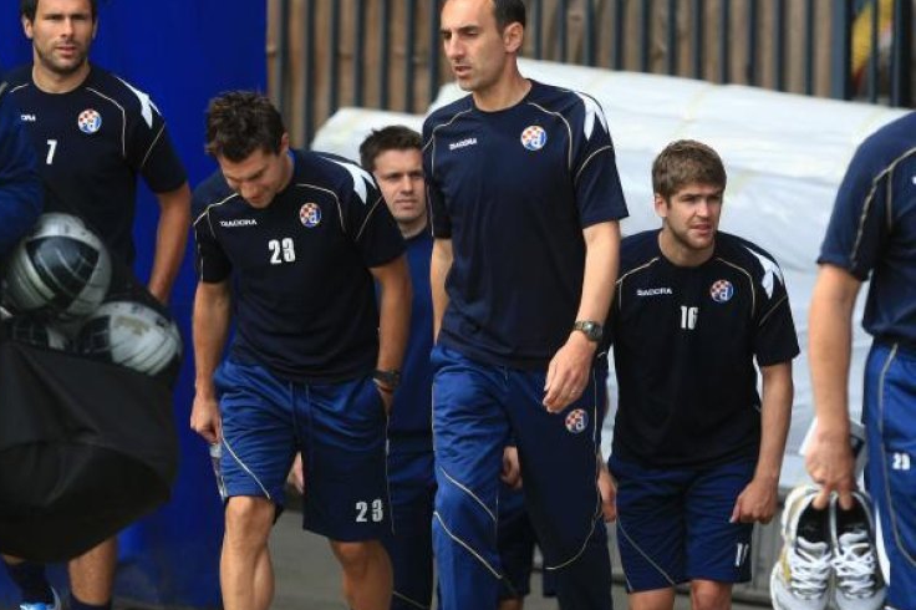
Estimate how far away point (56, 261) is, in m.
12.26
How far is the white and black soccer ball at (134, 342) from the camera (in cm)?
1230.5
